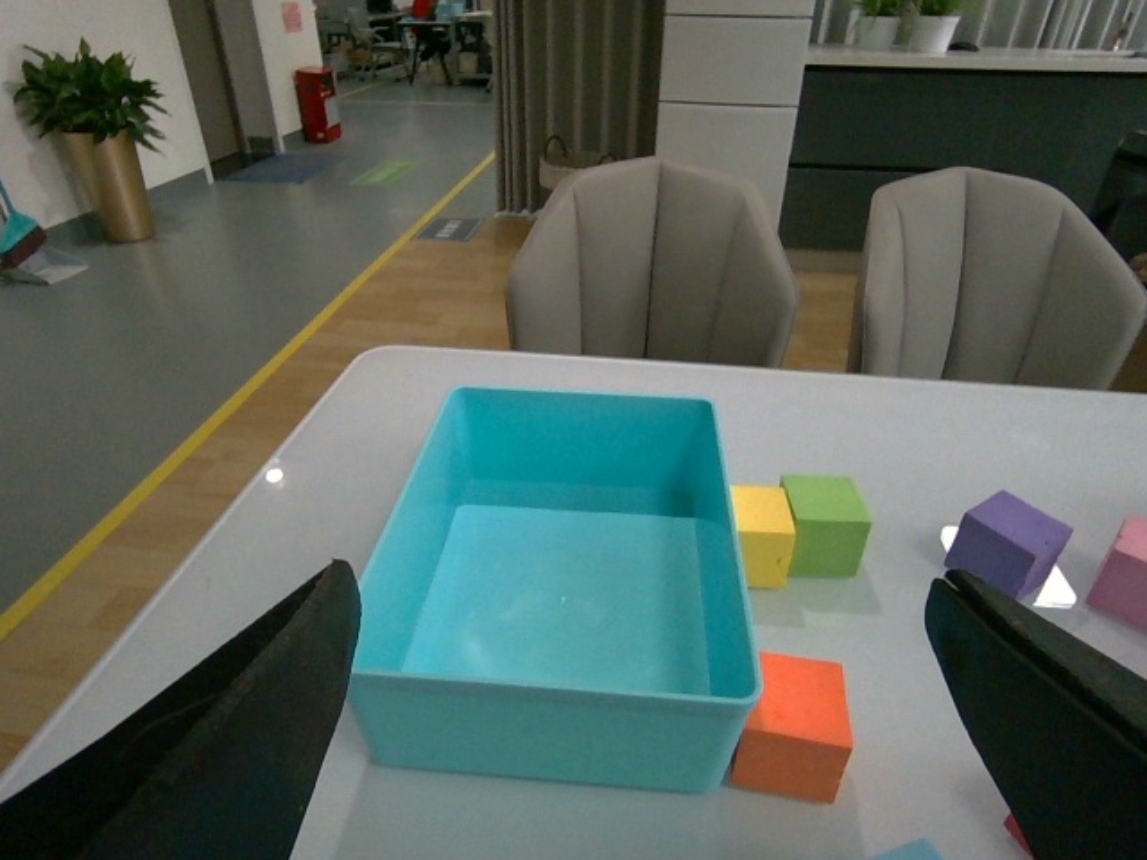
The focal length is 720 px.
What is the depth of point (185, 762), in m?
0.064
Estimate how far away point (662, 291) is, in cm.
101.6
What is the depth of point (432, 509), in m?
0.581
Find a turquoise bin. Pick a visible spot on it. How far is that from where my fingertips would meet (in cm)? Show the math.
Where the fingertips would meet: pixel (635, 590), depth: about 10.2 cm
Turquoise bin: pixel (560, 631), depth: about 54.4 cm
Ahead = object depth - fingertip depth = 54.4 - 10.2 = 44.2 cm
Right of the fingertips: about -1.8 cm
Down from the fingertips: about 12.4 cm
Straight-line distance = sqrt(ahead^2 + right^2 + down^2) = sqrt(44.2^2 + (-1.8)^2 + 12.4^2) = 45.9 cm
